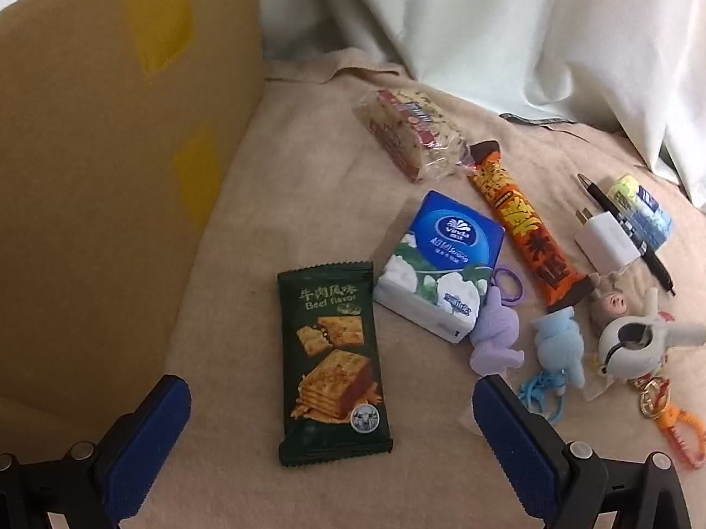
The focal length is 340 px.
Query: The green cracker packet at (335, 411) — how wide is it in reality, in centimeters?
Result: 4.3
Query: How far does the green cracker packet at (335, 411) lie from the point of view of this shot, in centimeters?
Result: 13.6
